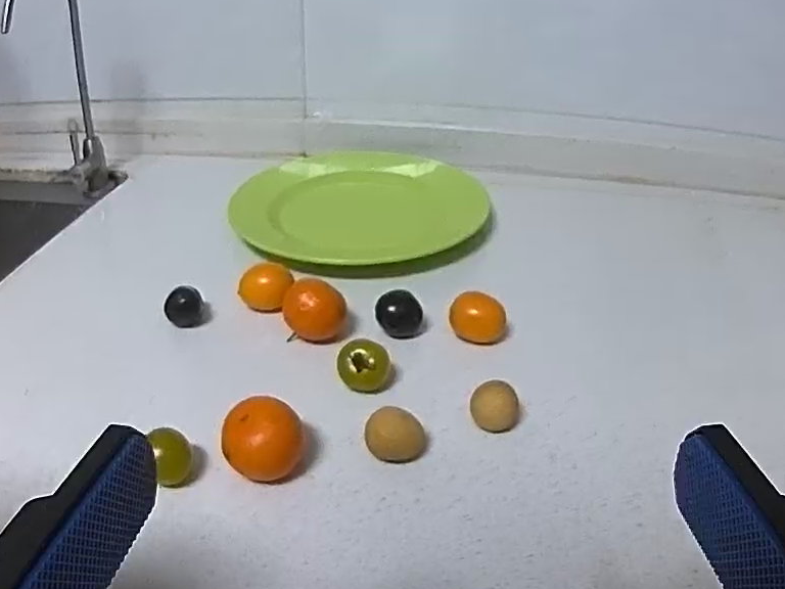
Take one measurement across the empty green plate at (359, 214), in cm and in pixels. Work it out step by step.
Physical size: about 21.5 cm
Edges: (227, 213), (493, 213)
Size in the image = 493 - 227 = 266 px
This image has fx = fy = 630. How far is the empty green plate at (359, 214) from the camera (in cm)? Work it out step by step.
Distance = focal length * physical size / size in the image = 630 * 21.5 / 266 = 50.9 cm
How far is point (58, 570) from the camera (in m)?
0.069
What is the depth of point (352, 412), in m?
0.326
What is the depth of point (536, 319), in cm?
40.6
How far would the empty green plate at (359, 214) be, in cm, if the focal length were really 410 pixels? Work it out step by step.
Distance = focal length * physical size / size in the image = 410 * 21.5 / 266 = 33.1 cm
